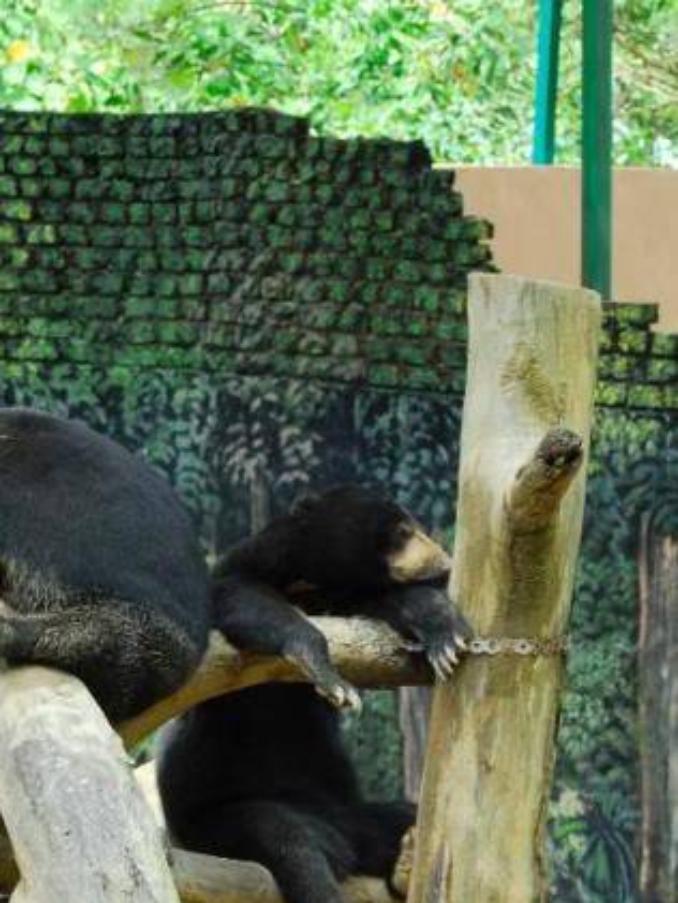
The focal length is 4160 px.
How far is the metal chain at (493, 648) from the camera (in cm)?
771.5
